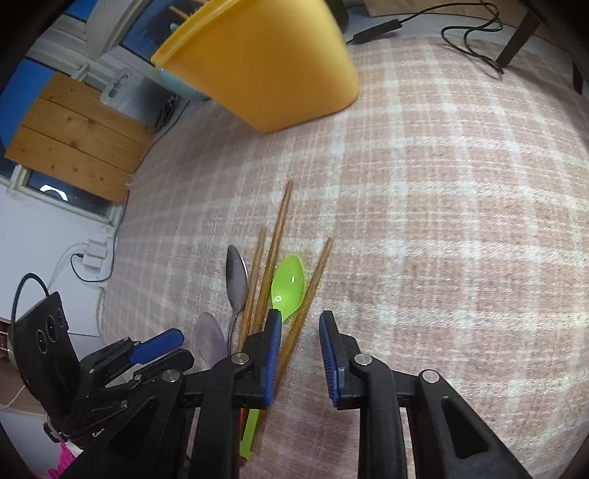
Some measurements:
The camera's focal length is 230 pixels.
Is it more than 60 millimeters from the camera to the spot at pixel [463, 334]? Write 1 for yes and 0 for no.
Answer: 1
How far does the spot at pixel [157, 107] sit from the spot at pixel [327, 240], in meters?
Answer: 0.715 meters
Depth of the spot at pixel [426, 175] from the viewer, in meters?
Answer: 0.124 meters
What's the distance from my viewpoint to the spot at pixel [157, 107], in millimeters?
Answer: 485 millimeters
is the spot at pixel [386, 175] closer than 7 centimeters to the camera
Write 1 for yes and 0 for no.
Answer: 0
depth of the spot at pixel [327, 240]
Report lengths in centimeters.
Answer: 14.9 centimeters
